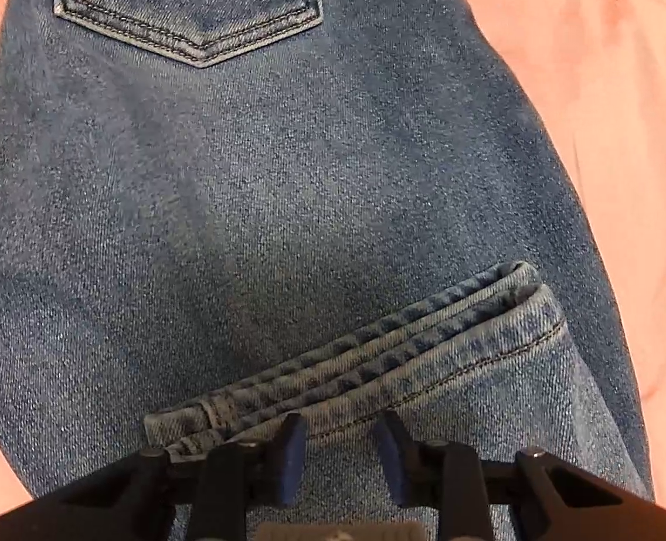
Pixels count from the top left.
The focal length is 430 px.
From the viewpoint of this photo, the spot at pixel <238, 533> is 5.7 cm away.
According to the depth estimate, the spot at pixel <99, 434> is 12.8 cm from the camera.
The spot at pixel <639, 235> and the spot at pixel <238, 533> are 27.4 cm apart.
